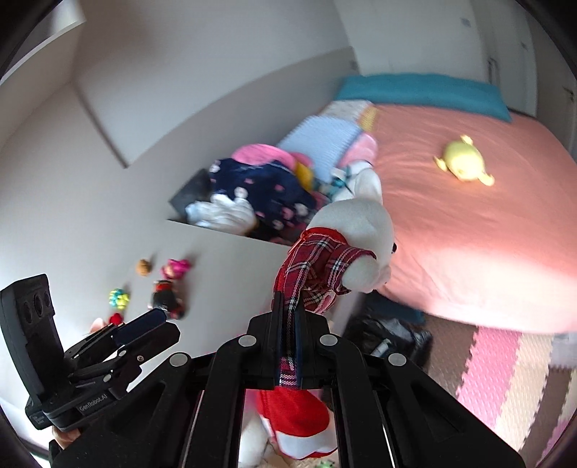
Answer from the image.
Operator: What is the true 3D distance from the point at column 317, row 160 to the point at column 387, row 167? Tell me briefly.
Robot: Roughly 13 inches.
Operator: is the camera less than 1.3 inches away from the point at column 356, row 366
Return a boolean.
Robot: false
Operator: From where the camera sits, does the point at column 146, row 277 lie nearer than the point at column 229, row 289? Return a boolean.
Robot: false
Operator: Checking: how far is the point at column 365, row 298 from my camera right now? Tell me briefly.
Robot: Close to 37 inches.
